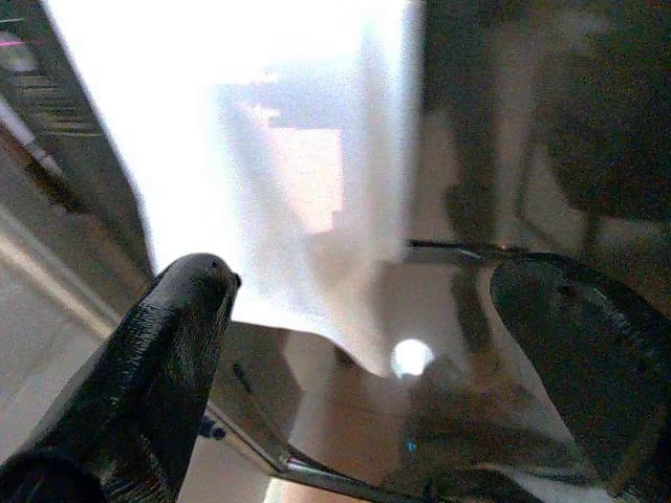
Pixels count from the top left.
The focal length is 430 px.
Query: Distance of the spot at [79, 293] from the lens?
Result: Roughly 35.4 cm from the viewpoint.
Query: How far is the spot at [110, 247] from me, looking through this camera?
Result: Roughly 28.7 cm from the viewpoint.
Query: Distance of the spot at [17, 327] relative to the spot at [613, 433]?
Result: Somewhere around 38.8 cm.
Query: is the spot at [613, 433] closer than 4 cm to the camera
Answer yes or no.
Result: no
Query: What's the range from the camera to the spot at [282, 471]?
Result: Approximately 77.6 cm.
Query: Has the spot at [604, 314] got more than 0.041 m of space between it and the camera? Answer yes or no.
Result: yes
